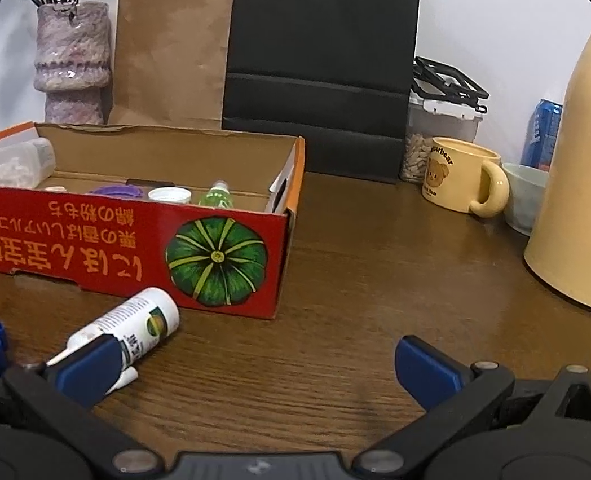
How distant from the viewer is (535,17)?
0.562 m

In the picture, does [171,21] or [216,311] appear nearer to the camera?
[216,311]

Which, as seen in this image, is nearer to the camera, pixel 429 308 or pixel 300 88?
pixel 429 308

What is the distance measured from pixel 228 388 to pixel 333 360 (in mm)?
64

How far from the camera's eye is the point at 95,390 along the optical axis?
0.105m

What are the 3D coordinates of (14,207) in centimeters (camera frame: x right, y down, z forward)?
(-18.2, -2.1, 22.8)

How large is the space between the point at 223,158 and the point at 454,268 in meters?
0.265

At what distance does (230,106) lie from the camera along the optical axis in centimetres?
56.7

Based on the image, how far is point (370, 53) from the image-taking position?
521 mm

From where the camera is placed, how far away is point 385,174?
581mm

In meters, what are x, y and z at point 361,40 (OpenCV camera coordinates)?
(0.093, -0.267, 0.516)

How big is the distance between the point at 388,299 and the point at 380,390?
98 mm

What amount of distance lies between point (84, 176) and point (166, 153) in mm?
113

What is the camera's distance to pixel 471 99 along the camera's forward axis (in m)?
0.543

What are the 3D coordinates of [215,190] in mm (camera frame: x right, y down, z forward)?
(-71, -44, 367)

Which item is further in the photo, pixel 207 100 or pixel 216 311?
pixel 207 100

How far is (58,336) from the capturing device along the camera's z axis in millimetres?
211

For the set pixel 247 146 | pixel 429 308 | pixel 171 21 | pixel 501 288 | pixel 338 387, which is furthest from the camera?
pixel 171 21

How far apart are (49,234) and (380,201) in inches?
14.97

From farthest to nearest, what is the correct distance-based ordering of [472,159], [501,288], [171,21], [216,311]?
1. [171,21]
2. [472,159]
3. [501,288]
4. [216,311]

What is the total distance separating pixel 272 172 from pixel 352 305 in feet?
0.698

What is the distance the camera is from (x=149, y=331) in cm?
20.2

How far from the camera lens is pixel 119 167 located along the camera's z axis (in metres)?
0.456
